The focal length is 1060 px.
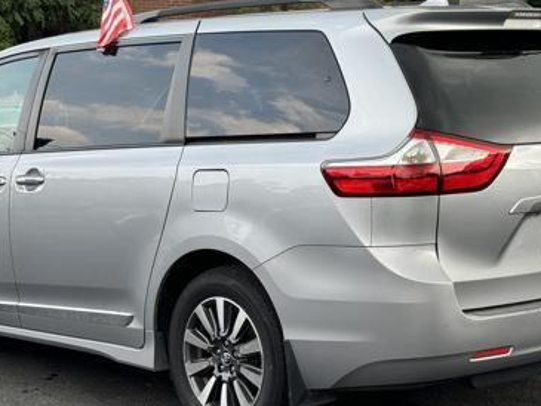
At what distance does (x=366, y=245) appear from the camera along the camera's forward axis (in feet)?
12.4

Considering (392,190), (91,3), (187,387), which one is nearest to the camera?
(392,190)

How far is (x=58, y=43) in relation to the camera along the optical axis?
5277 mm

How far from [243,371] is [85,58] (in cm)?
180

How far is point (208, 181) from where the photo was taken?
4267 mm

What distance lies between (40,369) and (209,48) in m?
2.13

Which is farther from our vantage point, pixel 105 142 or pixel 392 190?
pixel 105 142

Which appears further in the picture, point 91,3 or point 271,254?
point 91,3

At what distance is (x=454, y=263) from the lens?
381 cm

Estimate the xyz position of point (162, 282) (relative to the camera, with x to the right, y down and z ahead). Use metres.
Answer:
(-0.46, 0.33, 4.46)

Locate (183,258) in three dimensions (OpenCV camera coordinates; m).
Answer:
(-0.36, 0.23, 4.37)

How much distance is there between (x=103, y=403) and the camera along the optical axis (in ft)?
16.3

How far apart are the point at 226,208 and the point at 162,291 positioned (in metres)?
0.55

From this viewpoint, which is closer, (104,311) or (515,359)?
(515,359)

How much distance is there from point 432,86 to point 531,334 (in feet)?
3.22

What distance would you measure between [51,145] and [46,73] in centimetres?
41

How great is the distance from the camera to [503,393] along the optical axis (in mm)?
4978

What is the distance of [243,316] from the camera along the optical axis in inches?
164

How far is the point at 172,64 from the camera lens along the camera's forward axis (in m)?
4.68

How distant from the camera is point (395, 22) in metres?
4.03

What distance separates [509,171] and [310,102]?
0.80 metres

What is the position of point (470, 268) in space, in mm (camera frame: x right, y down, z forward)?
(721, 238, 3829)

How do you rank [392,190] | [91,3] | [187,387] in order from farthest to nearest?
[91,3] > [187,387] > [392,190]
